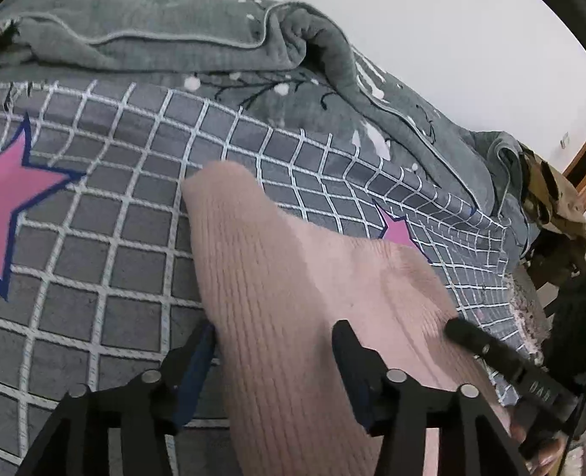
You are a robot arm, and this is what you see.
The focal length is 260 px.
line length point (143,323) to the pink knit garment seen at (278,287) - 3.3 in
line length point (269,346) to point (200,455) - 3.0 in
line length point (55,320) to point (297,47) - 14.9 in
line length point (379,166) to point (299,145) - 4.8 in
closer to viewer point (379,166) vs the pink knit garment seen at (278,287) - the pink knit garment seen at (278,287)
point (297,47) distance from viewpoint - 11.1 in
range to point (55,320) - 3.8 in
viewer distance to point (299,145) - 12.2 in
